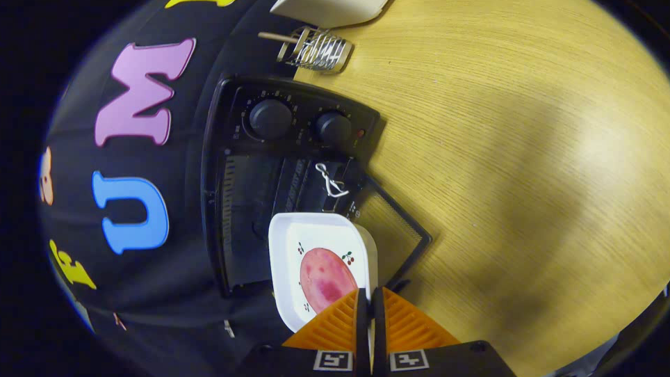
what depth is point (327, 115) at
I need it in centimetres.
20.4
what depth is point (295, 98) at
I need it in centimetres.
18.2
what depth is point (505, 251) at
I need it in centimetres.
15.2
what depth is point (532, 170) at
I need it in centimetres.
13.4
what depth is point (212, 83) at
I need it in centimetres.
53.5
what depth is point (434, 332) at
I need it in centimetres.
7.7
